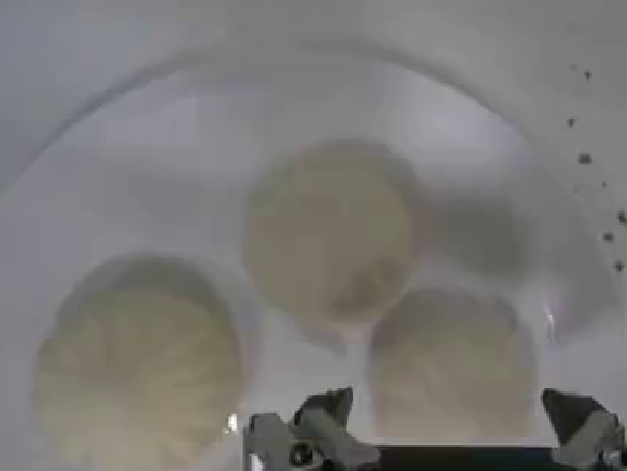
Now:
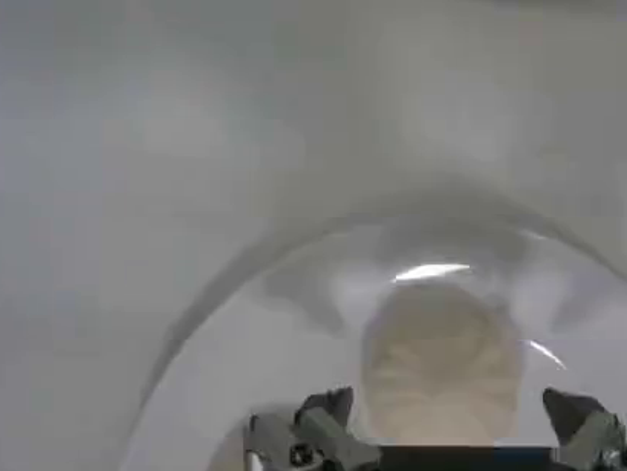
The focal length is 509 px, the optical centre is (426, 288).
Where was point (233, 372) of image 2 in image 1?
[90, 214]
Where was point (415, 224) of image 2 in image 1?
[313, 70]
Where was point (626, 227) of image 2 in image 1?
[548, 104]
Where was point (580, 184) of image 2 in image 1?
[503, 53]
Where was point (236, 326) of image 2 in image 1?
[95, 162]
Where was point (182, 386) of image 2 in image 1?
[25, 222]
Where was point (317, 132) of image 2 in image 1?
out of view
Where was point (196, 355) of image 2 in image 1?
[44, 189]
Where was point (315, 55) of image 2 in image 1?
out of view
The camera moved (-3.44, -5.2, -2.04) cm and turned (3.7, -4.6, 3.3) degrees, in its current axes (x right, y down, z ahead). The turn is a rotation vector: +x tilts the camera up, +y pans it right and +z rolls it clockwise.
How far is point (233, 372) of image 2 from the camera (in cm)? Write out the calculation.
In image 1: (90, 214)
Lens distortion: small
Without the rotation = (90, 214) rotated by (-3.7, 4.6, -3.3) degrees = (145, 267)
Parallax in y = 267 - 372 = -105 px
Pixels from centre = 267 - 288 = -21 px
Depth = (focal length × move down - pixels from centre × move ahead) / parallax = (509 × (-5.2) - (-21) × (-2.04)) / (-105) = (-2646.8 - 42.84) / (-105) = -2689.64 / (-105) = 25.6 cm
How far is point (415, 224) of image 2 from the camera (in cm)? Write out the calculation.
In image 1: (313, 70)
Lens distortion: small
Without the rotation = (313, 70) rotated by (-3.7, 4.6, -3.3) degrees = (347, 116)
Parallax in y = 116 - 224 = -108 px
Pixels from centre = 116 - 288 = -172 px
Depth = (focal length × move down - pixels from centre × move ahead) / parallax = (509 × (-5.2) - (-172) × (-2.04)) / (-108) = (-2646.8 - 350.88) / (-108) = -2997.68 / (-108) = 27.8 cm
